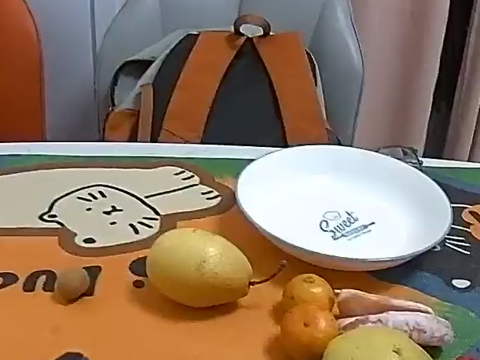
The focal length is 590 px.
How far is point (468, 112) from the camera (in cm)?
185.9
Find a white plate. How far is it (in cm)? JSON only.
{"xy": [338, 207], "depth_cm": 60.3}
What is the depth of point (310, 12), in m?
1.00
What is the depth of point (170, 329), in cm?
44.3
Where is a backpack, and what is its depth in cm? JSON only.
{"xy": [243, 86], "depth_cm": 92.8}
